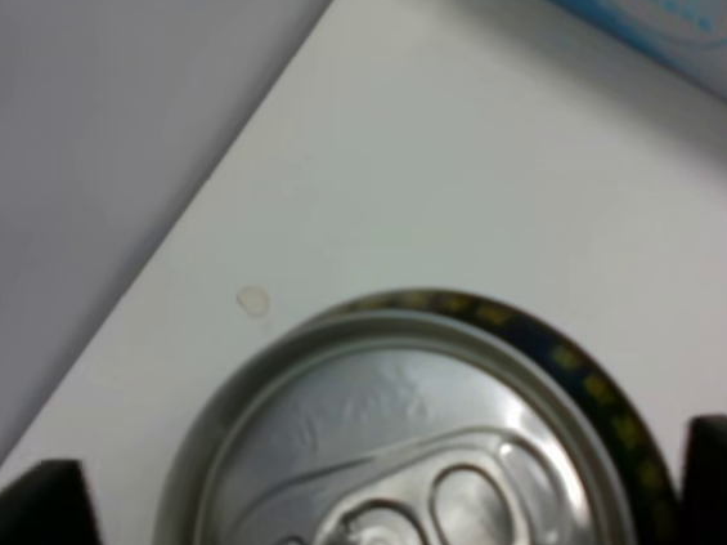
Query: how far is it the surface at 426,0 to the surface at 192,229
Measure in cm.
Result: 10.0 cm
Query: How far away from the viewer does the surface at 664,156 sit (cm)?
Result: 20.6 cm
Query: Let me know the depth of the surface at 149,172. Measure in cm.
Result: 23.3 cm
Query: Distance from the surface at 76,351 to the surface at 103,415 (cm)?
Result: 2.5 cm
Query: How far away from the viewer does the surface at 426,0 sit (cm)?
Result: 24.0 cm
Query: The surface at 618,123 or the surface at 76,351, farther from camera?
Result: The surface at 76,351
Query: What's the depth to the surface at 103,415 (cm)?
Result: 23.9 cm
